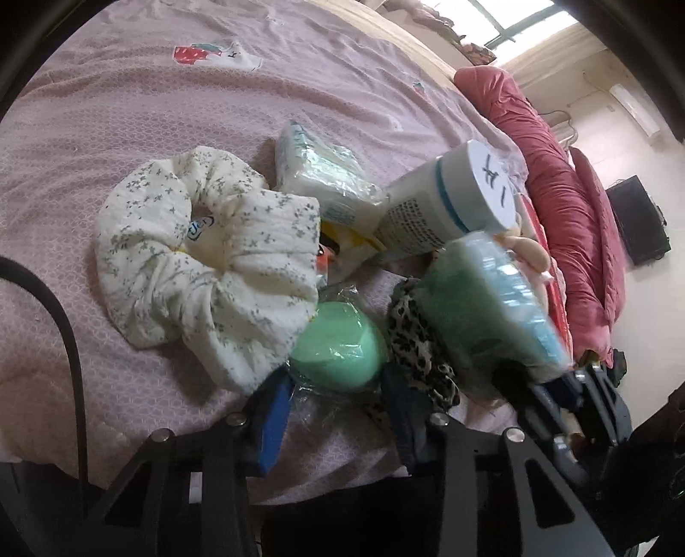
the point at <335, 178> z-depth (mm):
109
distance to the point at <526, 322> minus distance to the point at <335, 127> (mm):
-108
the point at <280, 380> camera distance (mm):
101
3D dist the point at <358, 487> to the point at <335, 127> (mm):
276
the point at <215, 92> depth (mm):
128
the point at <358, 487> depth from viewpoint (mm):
141
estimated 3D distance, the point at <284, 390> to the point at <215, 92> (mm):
196
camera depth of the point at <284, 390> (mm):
99
